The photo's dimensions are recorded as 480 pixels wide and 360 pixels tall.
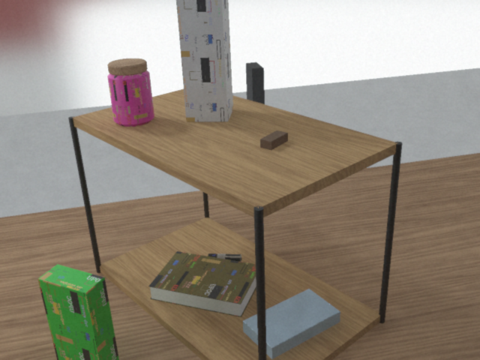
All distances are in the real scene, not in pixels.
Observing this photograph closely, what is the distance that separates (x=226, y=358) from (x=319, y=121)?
0.399 meters

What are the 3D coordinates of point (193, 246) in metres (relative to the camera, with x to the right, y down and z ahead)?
(-0.098, 0.138, 1.113)

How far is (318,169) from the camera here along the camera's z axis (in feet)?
2.275

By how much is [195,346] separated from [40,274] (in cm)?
40.4

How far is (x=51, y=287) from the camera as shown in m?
0.759

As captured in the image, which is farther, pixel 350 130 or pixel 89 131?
pixel 89 131

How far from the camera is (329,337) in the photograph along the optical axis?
2.794ft

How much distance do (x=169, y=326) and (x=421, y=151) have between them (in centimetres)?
318.1

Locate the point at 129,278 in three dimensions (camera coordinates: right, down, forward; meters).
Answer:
(-0.211, 0.188, 1.018)

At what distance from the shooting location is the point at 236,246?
3.632 feet

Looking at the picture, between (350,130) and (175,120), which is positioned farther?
(175,120)

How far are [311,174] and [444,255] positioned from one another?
53.2 cm

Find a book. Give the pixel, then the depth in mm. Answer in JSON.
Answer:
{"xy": [205, 283], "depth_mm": 947}

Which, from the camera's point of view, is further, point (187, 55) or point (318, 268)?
point (318, 268)

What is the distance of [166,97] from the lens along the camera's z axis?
1.023m

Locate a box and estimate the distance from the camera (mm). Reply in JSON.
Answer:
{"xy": [293, 322], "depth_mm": 854}

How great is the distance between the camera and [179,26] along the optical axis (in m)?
0.820

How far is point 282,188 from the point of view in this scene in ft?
2.125

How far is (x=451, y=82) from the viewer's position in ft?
17.278
